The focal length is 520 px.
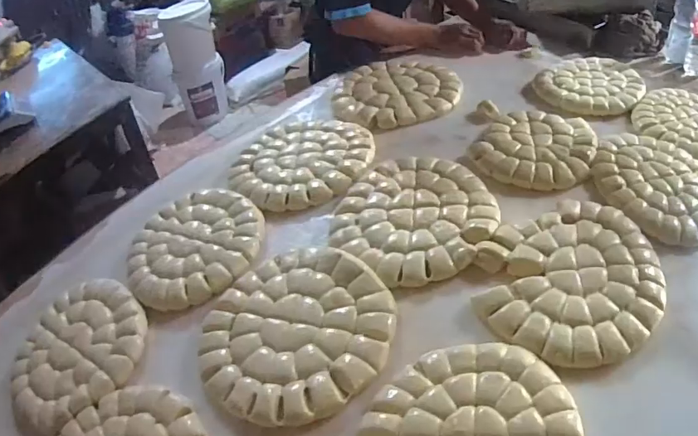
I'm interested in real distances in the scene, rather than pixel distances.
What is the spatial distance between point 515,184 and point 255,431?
0.572 meters

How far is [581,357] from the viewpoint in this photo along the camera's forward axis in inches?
22.54

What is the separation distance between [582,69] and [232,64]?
2.499 metres

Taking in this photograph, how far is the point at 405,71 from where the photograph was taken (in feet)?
3.811

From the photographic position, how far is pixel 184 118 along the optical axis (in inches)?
116.82

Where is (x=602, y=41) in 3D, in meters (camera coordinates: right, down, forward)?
(0.649, -0.499, 1.219)

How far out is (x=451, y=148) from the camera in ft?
3.133

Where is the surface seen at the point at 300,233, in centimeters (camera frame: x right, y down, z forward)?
(-7.7, 2.3, 82.5)

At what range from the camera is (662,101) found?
3.243ft

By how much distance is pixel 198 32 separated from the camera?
274.3 cm

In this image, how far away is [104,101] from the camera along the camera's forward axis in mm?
1711

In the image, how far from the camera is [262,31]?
10.720 ft

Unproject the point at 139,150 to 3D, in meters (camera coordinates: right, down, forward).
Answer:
(-0.783, -0.257, 1.786)

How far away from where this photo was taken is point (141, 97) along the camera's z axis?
2677 millimetres

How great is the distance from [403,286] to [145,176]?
1.429m
